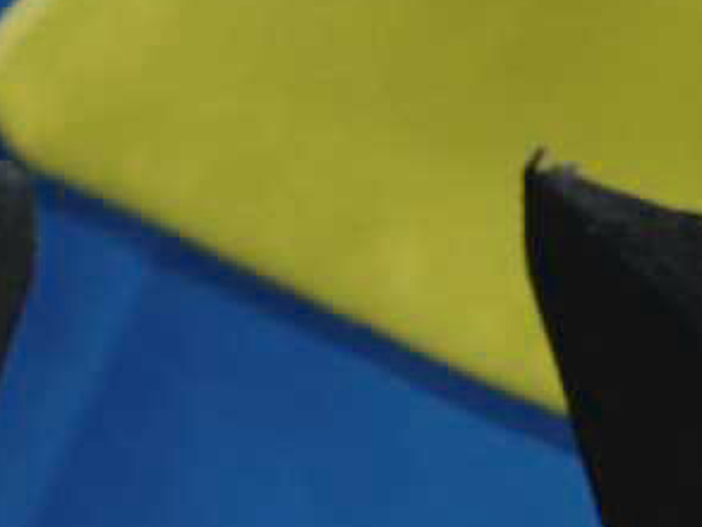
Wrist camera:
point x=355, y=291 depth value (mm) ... 269
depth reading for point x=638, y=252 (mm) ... 131
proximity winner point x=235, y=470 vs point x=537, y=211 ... point x=537, y=211
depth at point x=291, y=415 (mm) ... 262
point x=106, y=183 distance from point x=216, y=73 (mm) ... 31
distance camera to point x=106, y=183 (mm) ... 276
